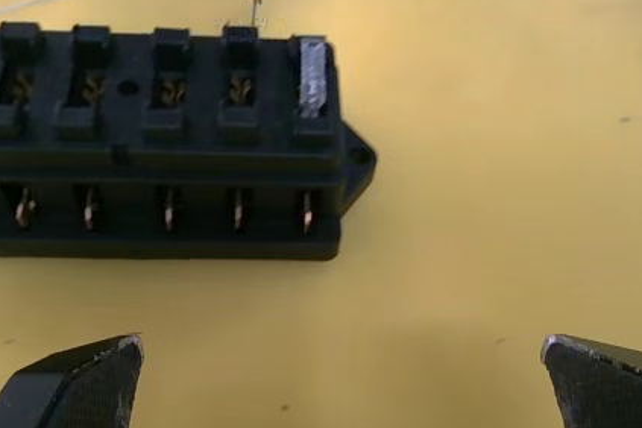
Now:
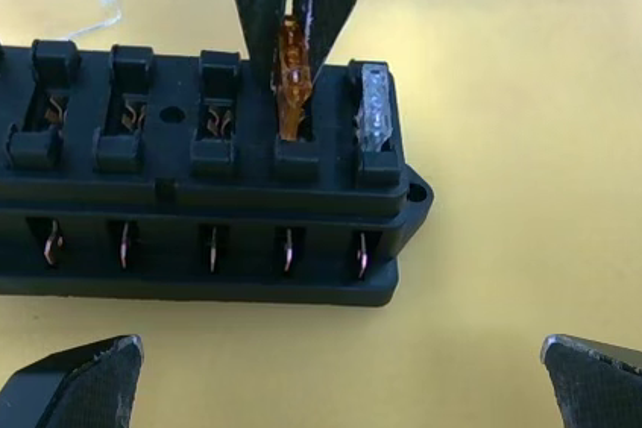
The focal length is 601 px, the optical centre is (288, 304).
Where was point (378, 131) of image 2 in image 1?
[313, 98]
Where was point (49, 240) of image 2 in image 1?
[20, 204]
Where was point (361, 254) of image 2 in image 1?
[305, 211]
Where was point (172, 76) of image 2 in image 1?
[128, 52]
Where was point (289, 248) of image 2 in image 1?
[238, 207]
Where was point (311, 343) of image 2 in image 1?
[261, 294]
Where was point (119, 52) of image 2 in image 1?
[79, 31]
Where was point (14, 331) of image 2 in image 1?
out of view
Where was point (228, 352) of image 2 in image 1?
[186, 303]
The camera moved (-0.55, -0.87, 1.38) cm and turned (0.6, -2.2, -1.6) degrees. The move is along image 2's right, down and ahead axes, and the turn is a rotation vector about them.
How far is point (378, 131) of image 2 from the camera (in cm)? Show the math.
Match in image 1: (313, 98)
Lens distortion: small
With the camera's turn undone = (313, 98) rotated by (-0.6, 2.2, 1.6) degrees = (342, 106)
Shift in x = 342 − 378 = -36 px
Pixels from centre = 342 − 288 = 54 px
Depth = (focal length × move right − pixels from centre × move ahead) / shift = (601 × (-0.55) − 54 × 1.38) / (-36) = (-330.55 − 74.52) / (-36) = -405.07 / (-36) = 11.3 cm
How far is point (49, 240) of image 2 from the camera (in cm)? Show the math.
Match in image 1: (20, 204)
Lens distortion: small
With the camera's turn undone = (20, 204) rotated by (-0.6, 2.2, 1.6) degrees = (50, 205)
Shift in y = 205 − 240 = -35 px
Pixels from centre = 205 − 304 = -99 px
Depth = (focal length × move down − pixels from centre × move ahead) / shift = (601 × (-0.87) − (-99) × 1.38) / (-35) = (-522.87 − (-136.62)) / (-35) = -386.25 / (-35) = 11.0 cm
